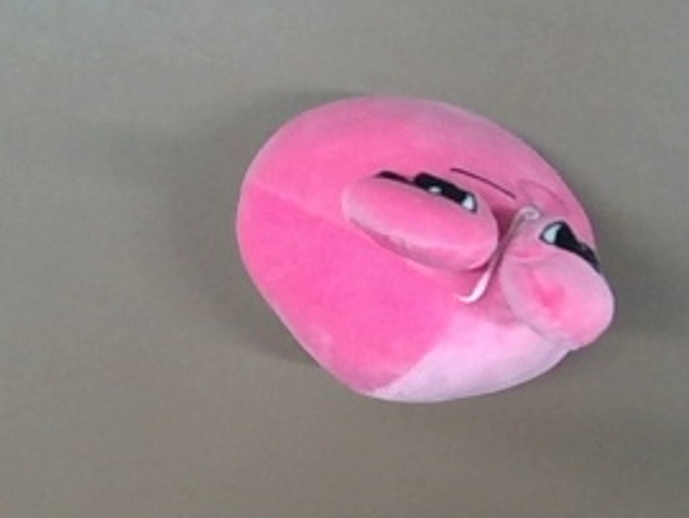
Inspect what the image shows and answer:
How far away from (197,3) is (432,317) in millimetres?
233

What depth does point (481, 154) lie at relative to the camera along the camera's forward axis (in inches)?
18.44

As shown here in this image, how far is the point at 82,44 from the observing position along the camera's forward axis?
0.557m

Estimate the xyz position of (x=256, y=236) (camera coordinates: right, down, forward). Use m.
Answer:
(-0.043, -0.011, 0.490)

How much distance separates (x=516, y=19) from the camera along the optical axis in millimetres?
549

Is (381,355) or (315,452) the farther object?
(315,452)

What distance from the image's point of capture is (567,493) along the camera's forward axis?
0.597 m

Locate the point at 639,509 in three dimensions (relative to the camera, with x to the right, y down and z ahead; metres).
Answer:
(0.181, 0.154, 0.597)

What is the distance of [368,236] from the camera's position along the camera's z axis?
0.400 m

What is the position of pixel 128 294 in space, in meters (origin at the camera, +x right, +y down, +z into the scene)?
(-0.127, 0.022, 0.583)

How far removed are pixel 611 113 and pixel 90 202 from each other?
297 mm

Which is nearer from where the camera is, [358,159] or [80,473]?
[358,159]

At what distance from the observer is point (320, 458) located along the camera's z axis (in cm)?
59.8

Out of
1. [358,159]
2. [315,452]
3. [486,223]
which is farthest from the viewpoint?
[315,452]

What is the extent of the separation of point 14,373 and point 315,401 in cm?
18.4

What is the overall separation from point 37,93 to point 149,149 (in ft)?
0.229

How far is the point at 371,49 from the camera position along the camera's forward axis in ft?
1.816

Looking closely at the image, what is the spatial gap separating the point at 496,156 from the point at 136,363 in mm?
253

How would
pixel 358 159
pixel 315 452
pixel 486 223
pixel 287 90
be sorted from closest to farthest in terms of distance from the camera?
pixel 486 223, pixel 358 159, pixel 287 90, pixel 315 452

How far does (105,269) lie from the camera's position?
1.903ft

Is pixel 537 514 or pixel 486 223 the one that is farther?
pixel 537 514

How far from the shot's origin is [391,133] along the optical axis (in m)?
0.461

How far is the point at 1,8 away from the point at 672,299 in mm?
412
